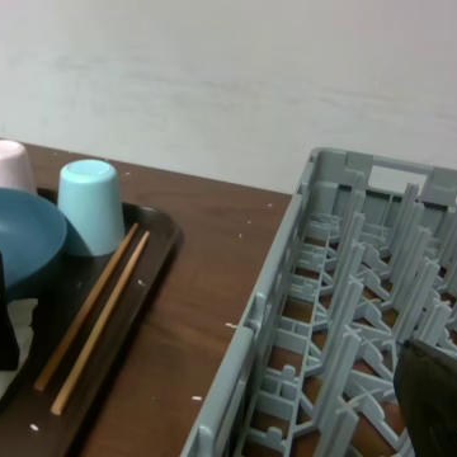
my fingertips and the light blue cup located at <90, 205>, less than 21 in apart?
Yes
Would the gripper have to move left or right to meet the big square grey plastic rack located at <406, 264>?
right
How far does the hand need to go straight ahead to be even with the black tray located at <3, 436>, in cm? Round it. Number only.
10
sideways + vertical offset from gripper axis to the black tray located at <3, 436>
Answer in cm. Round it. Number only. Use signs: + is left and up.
[11, -15]
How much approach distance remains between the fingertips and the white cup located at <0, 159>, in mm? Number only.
356
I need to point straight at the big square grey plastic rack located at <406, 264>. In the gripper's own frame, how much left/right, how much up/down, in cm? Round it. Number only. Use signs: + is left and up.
[-20, -11]
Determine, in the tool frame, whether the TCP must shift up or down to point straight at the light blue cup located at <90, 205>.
down
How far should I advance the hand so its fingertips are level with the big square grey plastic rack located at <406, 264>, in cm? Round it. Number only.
25
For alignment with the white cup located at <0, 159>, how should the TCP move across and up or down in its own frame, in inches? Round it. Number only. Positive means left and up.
[8, -2]
